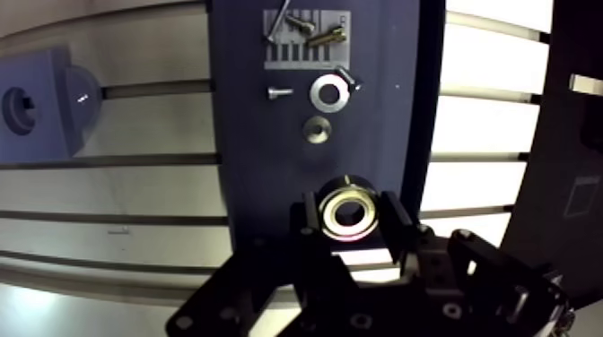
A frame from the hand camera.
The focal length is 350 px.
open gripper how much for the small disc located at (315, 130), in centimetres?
1.7 cm.
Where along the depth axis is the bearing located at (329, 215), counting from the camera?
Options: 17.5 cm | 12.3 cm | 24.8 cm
17.5 cm
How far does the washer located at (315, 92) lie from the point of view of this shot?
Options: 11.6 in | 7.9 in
7.9 in
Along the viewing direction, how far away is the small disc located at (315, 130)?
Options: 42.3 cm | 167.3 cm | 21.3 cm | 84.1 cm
21.3 cm
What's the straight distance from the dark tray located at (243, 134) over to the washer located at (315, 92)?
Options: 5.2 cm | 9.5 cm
5.2 cm
